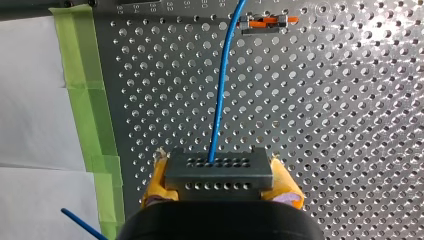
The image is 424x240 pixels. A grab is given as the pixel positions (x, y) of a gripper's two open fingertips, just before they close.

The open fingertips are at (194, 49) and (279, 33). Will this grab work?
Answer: No

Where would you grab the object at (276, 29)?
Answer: [[263, 48], [264, 1]]

